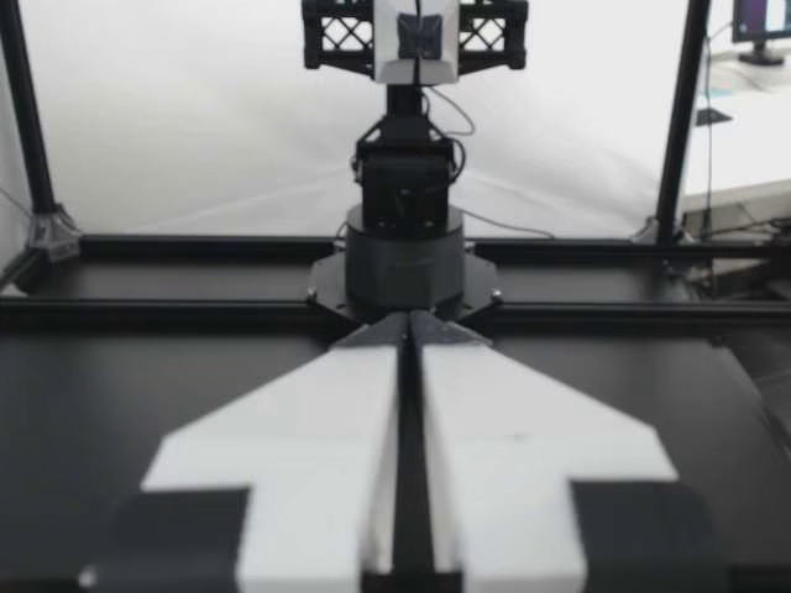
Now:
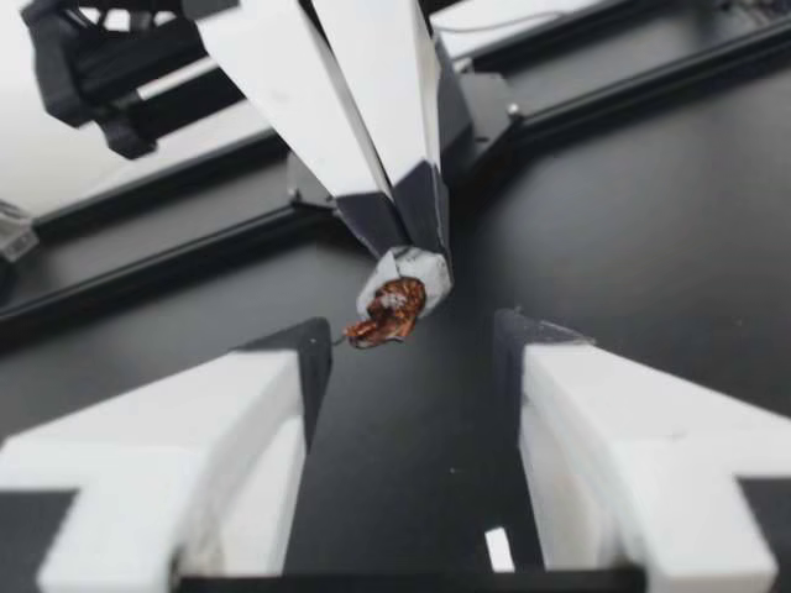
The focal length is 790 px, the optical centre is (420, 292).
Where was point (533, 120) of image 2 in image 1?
[509, 306]
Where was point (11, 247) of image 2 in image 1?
[55, 250]
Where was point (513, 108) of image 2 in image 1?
[497, 292]
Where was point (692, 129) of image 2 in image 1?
[622, 355]
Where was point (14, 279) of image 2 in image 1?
[47, 277]
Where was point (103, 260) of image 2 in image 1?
[131, 288]
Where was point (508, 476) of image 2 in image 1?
[419, 546]
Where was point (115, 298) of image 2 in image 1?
[136, 322]
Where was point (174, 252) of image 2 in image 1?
[199, 304]
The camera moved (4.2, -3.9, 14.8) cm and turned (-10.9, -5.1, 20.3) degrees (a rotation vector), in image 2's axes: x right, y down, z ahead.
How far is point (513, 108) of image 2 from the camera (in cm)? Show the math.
Same point in image 1: (497, 292)
Lens distortion: small
Without the rotation = (497, 292) rotated by (10.9, 5.1, -20.3) degrees = (538, 101)
Disparity in x = 538 - 513 = 25 px
Pixels from centre = 538 - 420 = 118 px
Depth = (focal length × move right - pixels from centre × move ahead) / disparity = (790 × 4.2 - 118 × 14.8) / 25 = (3318 - 1746.4) / 25 = 1571.6 / 25 = 62.9 cm
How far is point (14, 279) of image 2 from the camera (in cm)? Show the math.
Same point in image 1: (47, 277)
Lens distortion: small
Without the rotation = (47, 277) rotated by (10.9, 5.1, -20.3) degrees = (118, 247)
Disparity in x = 118 - 14 = 104 px
Pixels from centre = 118 - 420 = -302 px
Depth = (focal length × move right - pixels from centre × move ahead) / disparity = (790 × 4.2 - (-302) × 14.8) / 104 = (3318 - (-4469.6)) / 104 = 7787.6 / 104 = 74.9 cm
